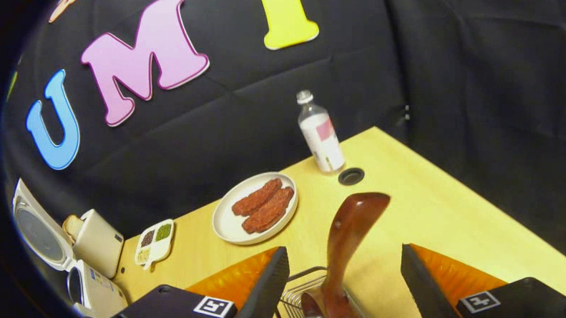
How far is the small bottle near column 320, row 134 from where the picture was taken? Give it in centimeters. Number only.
44.5
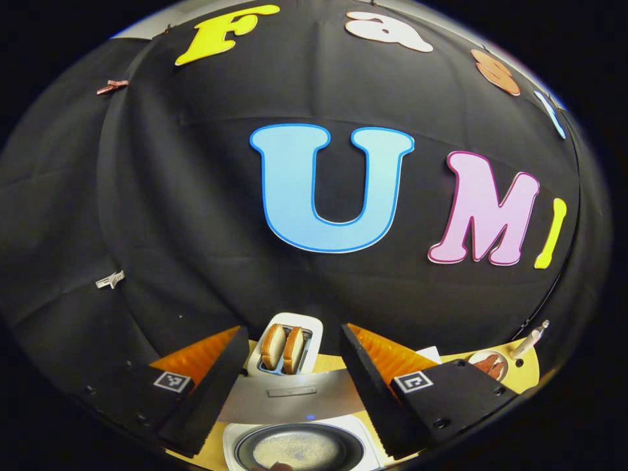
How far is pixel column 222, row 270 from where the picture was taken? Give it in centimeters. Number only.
49.7
